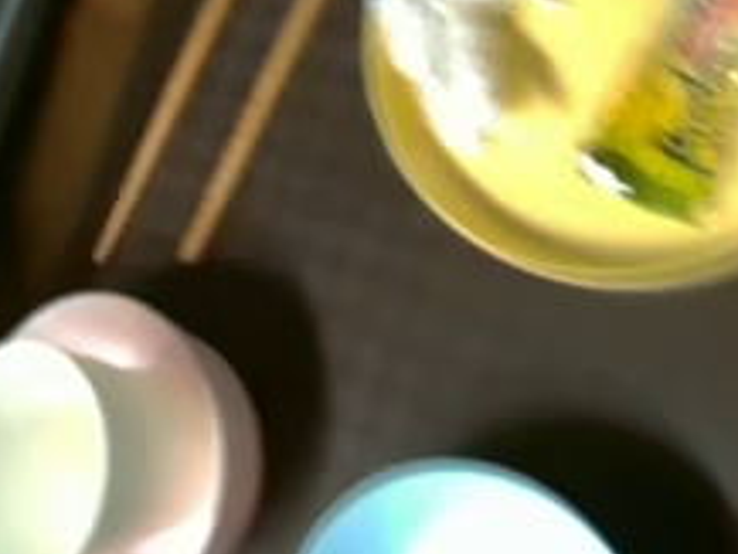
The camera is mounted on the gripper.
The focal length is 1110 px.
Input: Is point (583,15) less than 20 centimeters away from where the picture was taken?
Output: Nope.
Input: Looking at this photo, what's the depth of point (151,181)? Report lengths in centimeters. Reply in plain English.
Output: 46.8 centimeters or so.
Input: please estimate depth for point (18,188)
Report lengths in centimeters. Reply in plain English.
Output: The depth is 50.6 centimeters.
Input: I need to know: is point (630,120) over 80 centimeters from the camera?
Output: Nope.
